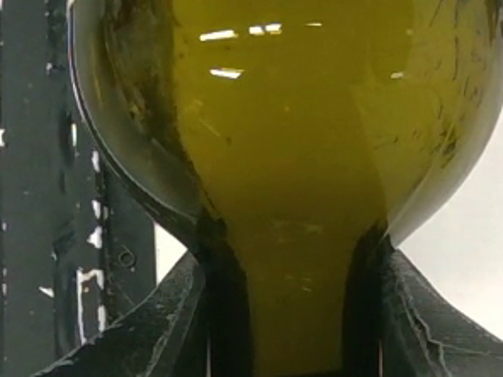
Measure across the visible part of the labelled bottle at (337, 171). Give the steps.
True size ≈ 5.6 cm
Edges: (114, 171), (468, 171)
Apparent size = 468 - 114 = 354 px
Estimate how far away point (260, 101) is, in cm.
10.0
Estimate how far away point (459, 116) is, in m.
0.112
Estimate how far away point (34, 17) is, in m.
0.322
